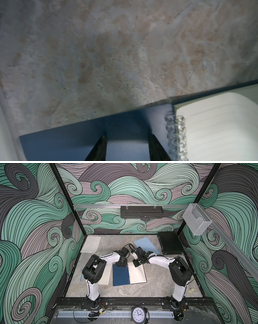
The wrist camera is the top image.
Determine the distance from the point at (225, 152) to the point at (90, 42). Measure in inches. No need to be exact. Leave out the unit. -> 7
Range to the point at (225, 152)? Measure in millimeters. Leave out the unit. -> 108
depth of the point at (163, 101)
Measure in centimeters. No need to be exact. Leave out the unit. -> 9
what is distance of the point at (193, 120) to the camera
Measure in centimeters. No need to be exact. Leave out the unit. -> 10
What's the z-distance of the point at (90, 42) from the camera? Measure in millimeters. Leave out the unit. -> 79
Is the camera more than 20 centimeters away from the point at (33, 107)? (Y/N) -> N.
